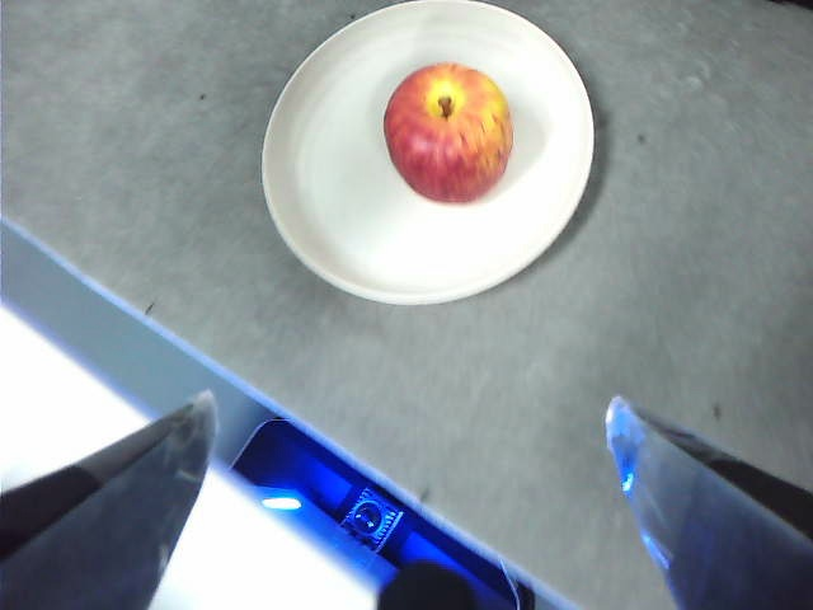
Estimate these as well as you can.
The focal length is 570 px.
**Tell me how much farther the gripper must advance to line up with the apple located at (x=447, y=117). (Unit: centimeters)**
19.9cm

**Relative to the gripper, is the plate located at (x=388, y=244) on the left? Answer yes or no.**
Yes

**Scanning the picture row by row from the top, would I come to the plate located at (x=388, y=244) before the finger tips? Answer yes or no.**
Yes

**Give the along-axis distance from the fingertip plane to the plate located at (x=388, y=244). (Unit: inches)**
9.0in

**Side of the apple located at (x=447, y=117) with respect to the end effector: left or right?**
Right

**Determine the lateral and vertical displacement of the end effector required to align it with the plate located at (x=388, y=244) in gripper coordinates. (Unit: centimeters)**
1.7cm to the left, then 2.2cm down

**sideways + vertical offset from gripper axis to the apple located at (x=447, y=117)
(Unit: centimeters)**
1.7cm to the right, then 5.5cm up

